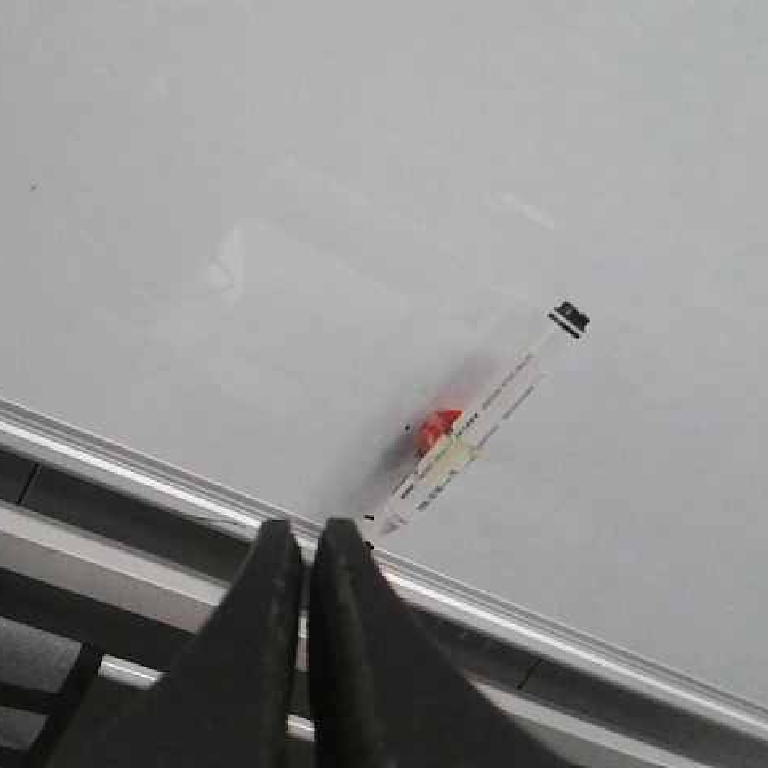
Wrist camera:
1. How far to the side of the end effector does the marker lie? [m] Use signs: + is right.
+0.066
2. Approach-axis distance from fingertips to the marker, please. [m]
0.191
